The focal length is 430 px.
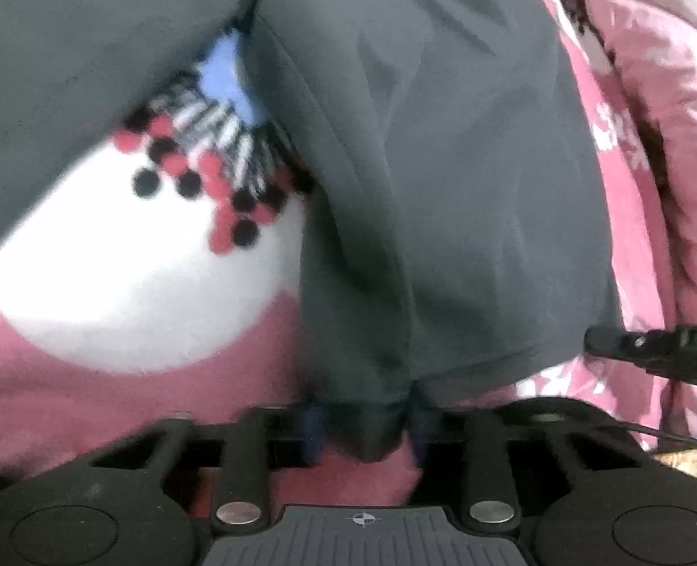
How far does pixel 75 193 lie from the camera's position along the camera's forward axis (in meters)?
0.100

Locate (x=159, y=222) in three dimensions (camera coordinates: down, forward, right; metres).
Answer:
(-0.017, 0.113, -0.054)

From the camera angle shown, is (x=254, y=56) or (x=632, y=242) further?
(x=632, y=242)

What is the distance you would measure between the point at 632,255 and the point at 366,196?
264 millimetres

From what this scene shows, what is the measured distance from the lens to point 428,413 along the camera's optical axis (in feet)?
0.353

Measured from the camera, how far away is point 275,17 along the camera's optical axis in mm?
125

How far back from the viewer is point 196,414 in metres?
0.116

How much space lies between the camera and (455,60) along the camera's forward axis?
0.597ft

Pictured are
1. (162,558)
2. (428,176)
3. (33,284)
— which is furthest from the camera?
(428,176)

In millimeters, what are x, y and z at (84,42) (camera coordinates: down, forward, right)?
(-74, 98, -82)

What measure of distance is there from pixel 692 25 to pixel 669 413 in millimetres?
397

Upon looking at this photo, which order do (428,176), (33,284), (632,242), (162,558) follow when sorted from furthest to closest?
(632,242) > (428,176) > (33,284) > (162,558)

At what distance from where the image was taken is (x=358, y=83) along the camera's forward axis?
137 millimetres

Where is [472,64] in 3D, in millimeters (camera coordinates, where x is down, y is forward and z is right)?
(-109, 188, 61)

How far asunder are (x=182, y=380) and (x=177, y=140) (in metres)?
0.071

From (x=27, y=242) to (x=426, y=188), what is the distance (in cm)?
14.1

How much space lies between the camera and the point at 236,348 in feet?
0.408

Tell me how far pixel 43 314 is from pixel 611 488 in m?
0.133

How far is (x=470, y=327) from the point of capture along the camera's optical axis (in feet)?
0.556

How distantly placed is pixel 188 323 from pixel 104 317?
2.5cm

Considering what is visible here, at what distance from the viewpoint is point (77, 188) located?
0.100 metres

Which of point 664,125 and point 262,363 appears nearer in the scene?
point 262,363

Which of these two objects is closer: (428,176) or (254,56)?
(254,56)
